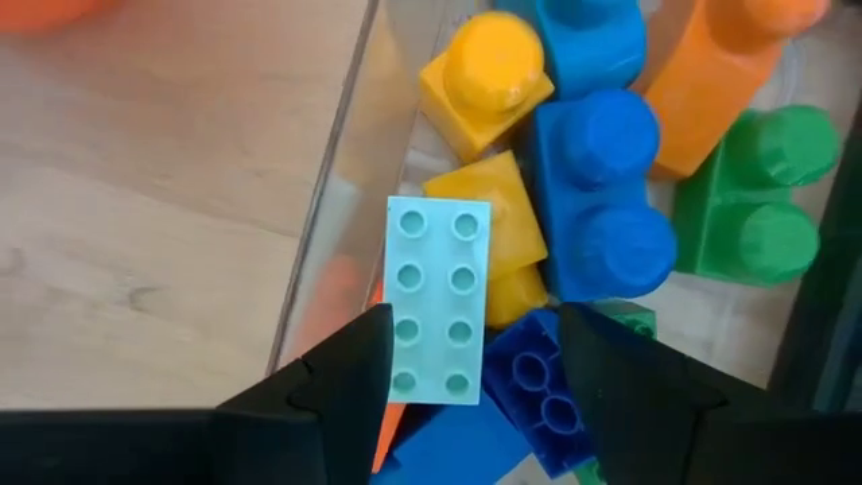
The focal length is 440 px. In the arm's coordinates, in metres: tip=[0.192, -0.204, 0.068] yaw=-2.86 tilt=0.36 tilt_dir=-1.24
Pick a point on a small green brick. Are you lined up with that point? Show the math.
Small green brick: pixel (629, 311)
Where the gripper would land: (469, 306)
Error right in the image ≈ 0.061 m
Error up in the image ≈ -0.005 m
Image right, in the arm's axes = (cos(yaw), sin(yaw)) = (cos(-2.86), sin(-2.86)) = (-0.961, -0.278)
Image up, in the arm's axes = (-sin(yaw), cos(yaw)) = (0.278, -0.961)
Move = error right * image right + error up * image up = 0.061 * (-0.961, -0.278) + (-0.005) * (0.278, -0.961) = (-0.060, -0.012) m
Goal = tip + move = (0.192, -0.204) + (-0.060, -0.012) = (0.132, -0.216) m
Distance to move = sqrt((-0.060)^2 + (-0.012)^2) = 0.061 m
Lined up (within 0.02 m)? 0.061 >= 0.02, so no
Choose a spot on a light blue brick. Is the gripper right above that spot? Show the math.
Light blue brick: pixel (438, 228)
Where the gripper would land: (469, 306)
Error right in the image ≈ -0.010 m
Error up in the image ≈ 0.025 m
Image right, in the arm's axes = (cos(yaw), sin(yaw)) = (cos(-2.86), sin(-2.86)) = (-0.961, -0.278)
Image up, in the arm's axes = (-sin(yaw), cos(yaw)) = (0.278, -0.961)
Move = error right * image right + error up * image up = -0.010 * (-0.961, -0.278) + 0.025 * (0.278, -0.961) = (0.017, -0.021) m
Goal = tip + move = (0.192, -0.204) + (0.017, -0.021) = (0.209, -0.225) m
Distance to move = sqrt(0.017^2 + (-0.021)^2) = 0.027 m
Lined up (within 0.02 m)? 0.027 >= 0.02, so no
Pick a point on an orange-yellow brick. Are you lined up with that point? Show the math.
Orange-yellow brick: pixel (486, 85)
Where the gripper would land: (469, 306)
Error right in the image ≈ 0.004 m
Error up in the image ≈ 0.062 m
Image right, in the arm's axes = (cos(yaw), sin(yaw)) = (cos(-2.86), sin(-2.86)) = (-0.961, -0.278)
Image up, in the arm's axes = (-sin(yaw), cos(yaw)) = (0.278, -0.961)
Move = error right * image right + error up * image up = 0.004 * (-0.961, -0.278) + 0.062 * (0.278, -0.961) = (0.013, -0.061) m
Goal = tip + move = (0.192, -0.204) + (0.013, -0.061) = (0.205, -0.265) m
Distance to move = sqrt(0.013^2 + (-0.061)^2) = 0.062 m
Lined up (within 0.02 m)? 0.062 >= 0.02, so no
